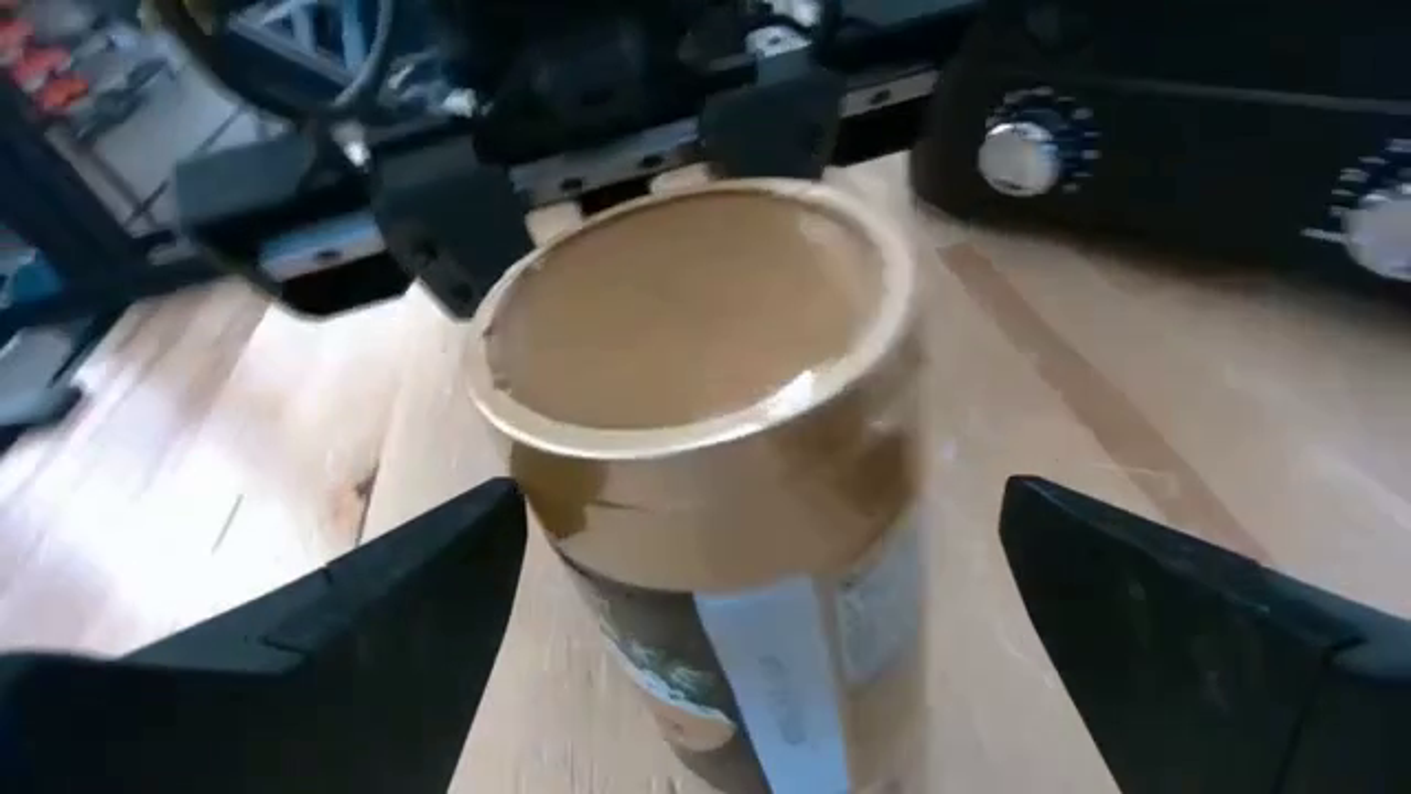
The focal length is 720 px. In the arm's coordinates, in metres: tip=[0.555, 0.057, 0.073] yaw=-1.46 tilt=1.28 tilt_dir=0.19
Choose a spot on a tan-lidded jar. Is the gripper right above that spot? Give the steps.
Tan-lidded jar: pixel (772, 279)
Spot straight below the gripper: (829, 742)
Gap right in the picture ≈ 0.006 m, after correcting for the viewing angle (in raw pixels, the point is left of the landing spot)
Gap up in the picture ≈ 0.012 m
Picture right, in the arm's axes = (cos(yaw), sin(yaw)) = (cos(-1.46), sin(-1.46)) = (0.111, -0.994)
Picture up, in the arm's axes = (-sin(yaw), cos(yaw)) = (0.994, 0.111)
Move = gap right × picture right + gap up × picture up = 0.006 × (0.111, -0.994) + 0.012 × (0.994, 0.111) = (0.013, -0.005) m
New position = tip + move = (0.555, 0.057) + (0.013, -0.005) = (0.568, 0.052) m
Length of the move = √(0.013² + (-0.005)²) = 0.014 m
Lined up (within 0.02 m)? 0.014 < 0.02, so yes
